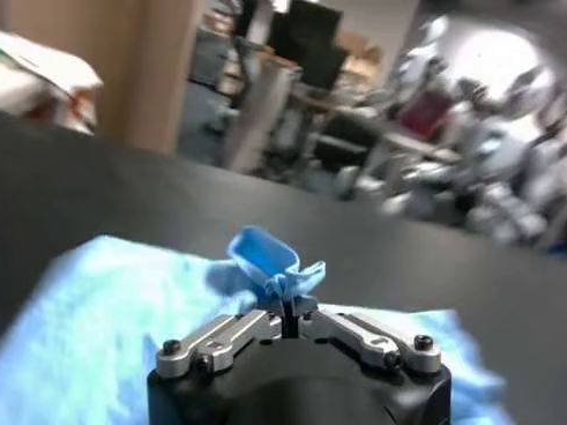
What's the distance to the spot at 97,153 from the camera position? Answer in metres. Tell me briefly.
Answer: Looks like 0.501 m.
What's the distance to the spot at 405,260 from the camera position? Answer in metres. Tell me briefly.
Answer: Looks like 0.543 m.
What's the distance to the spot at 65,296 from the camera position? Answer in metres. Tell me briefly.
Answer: Looks like 0.270 m.
